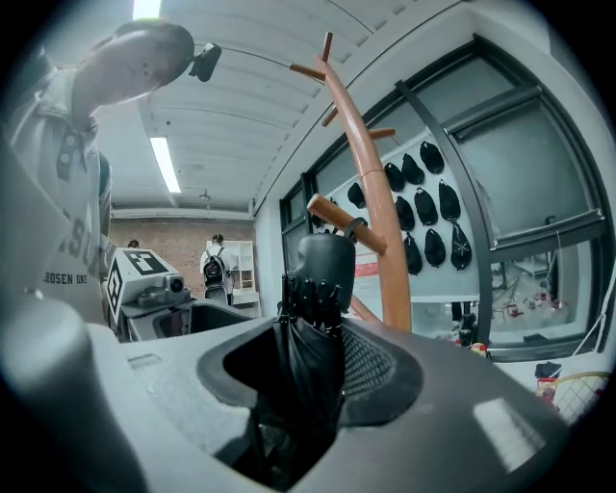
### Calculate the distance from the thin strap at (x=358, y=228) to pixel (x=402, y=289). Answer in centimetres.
roughly 7.6 cm

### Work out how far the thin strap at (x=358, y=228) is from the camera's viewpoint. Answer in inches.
Somewhere near 5.3 in.

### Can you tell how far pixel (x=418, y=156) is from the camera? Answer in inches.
32.7 in from the camera.

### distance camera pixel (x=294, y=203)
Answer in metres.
2.695 m from the camera.

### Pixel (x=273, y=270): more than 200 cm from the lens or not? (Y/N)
Y

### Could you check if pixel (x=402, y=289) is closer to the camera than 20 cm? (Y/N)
Y

